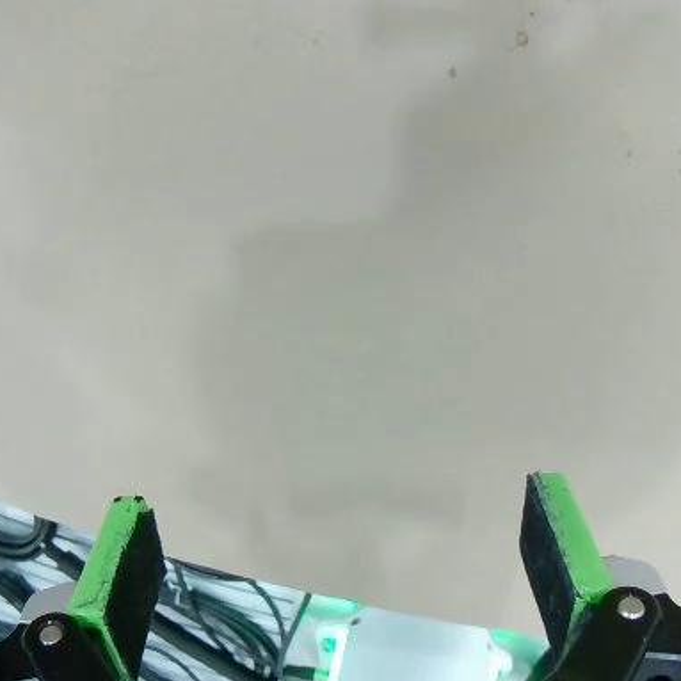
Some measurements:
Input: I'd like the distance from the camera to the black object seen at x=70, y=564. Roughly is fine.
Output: 58 cm
